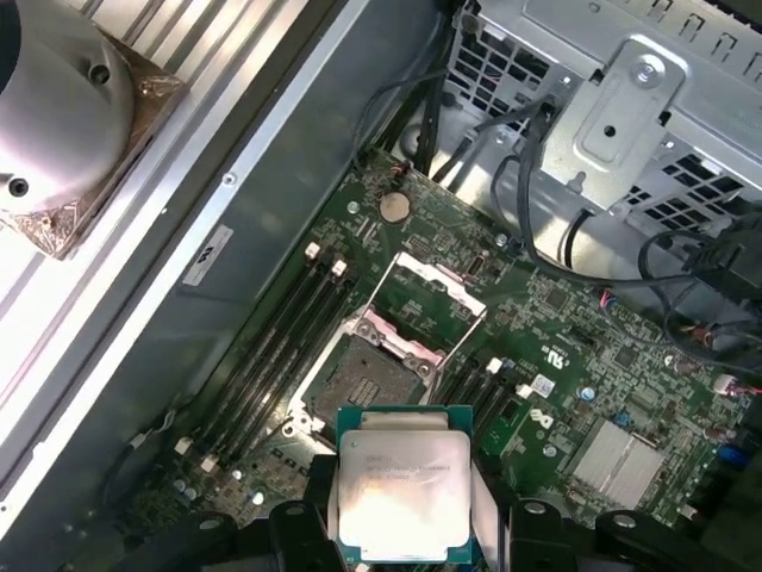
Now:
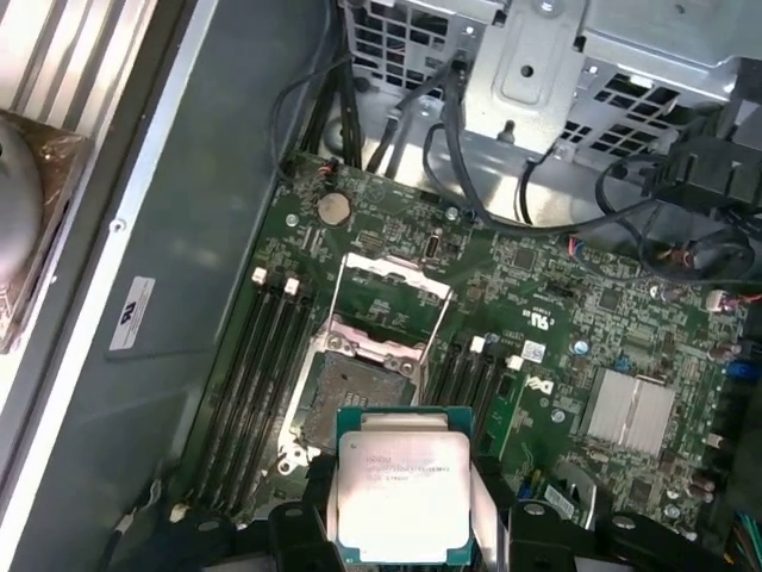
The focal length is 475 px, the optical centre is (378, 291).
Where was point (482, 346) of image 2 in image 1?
[498, 368]
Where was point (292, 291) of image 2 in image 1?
[338, 272]
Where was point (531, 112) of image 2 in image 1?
[604, 169]
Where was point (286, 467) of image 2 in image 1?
[289, 430]
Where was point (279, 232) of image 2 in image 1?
[338, 215]
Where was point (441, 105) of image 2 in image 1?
[516, 137]
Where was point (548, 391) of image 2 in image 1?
[546, 425]
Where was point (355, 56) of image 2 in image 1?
[450, 73]
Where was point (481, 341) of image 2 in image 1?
[498, 363]
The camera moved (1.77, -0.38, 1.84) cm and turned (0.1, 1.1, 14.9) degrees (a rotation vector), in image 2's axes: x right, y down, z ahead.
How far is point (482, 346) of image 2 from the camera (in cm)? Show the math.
Match in image 1: (498, 368)
Lens distortion: small
With the camera's turn undone = (498, 368) rotated by (-0.1, -1.1, -14.9) degrees = (504, 336)
Disparity in x = 504 - 482 = 22 px
Pixels from centre = 504 - 378 = 126 px
Depth = (focal length · move right - pixels from centre · move ahead) / disparity = (475 · 1.77 - 126 · 1.84) / 22 = (840.75 - 231.84) / 22 = 608.91 / 22 = 27.7 cm
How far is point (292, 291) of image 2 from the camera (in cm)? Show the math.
Match in image 1: (338, 272)
Lens distortion: small
With the camera's turn undone = (338, 272) rotated by (-0.1, -1.1, -14.9) degrees = (325, 285)
Disparity in x = 325 - 292 = 33 px
Pixels from centre = 325 - 378 = -53 px
Depth = (focal length · move right - pixels from centre · move ahead) / disparity = (475 · 1.77 - (-53) · 1.84) / 33 = (840.75 - (-97.52)) / 33 = 938.27 / 33 = 28.4 cm
